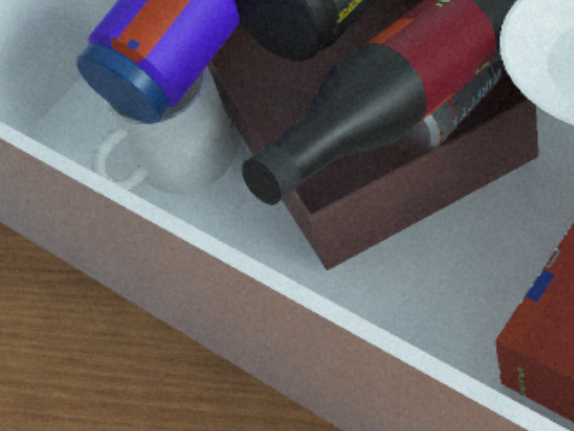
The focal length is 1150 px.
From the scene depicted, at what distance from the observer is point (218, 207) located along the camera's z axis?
86.5 centimetres

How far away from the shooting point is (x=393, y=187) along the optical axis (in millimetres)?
778

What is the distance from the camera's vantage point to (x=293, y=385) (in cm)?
73.7

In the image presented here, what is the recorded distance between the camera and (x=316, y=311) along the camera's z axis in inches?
23.71

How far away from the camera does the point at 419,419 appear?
631 millimetres

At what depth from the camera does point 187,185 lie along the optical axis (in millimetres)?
871

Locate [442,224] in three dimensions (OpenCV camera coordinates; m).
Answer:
(0.110, 0.007, 0.816)

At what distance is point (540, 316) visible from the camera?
0.694m

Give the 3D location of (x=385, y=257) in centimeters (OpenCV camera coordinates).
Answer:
(6.9, 3.0, 81.0)

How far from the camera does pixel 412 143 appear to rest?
77.9 centimetres

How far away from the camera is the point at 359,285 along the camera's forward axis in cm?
80.2
